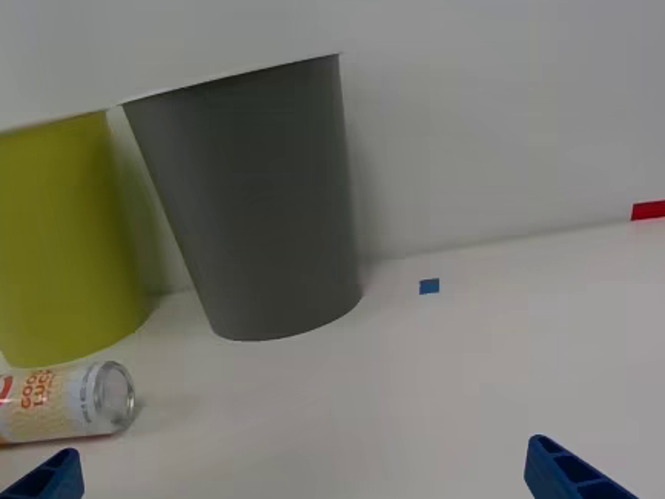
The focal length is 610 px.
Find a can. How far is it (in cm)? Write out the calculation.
Location: (51, 401)
Edge pixels: (42, 369), (54, 442)
Size in the image = sqrt((54 - 42)**2 + (442 - 369)**2) = 74 px
True size ~ 5.4 cm
Distance from the camera = focal length * true size / size in the image = 610 * 5.4 / 74 = 44.5 cm
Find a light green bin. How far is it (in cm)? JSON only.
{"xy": [39, 240], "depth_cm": 55.9}
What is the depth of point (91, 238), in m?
0.590
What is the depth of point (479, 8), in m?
0.582
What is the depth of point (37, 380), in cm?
43.6
